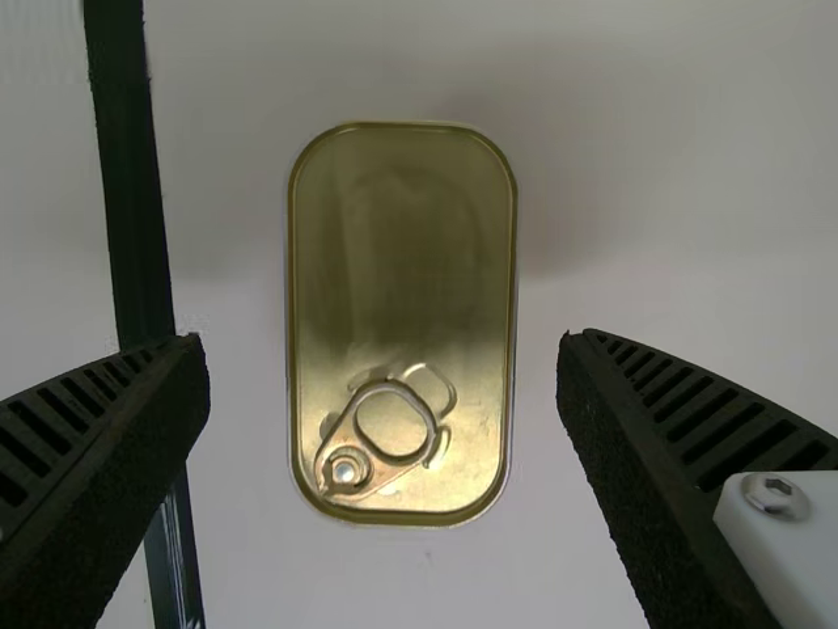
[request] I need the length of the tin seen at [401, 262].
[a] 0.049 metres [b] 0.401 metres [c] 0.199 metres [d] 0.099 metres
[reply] [d] 0.099 metres
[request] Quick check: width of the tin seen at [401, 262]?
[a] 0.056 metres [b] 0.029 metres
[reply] [a] 0.056 metres
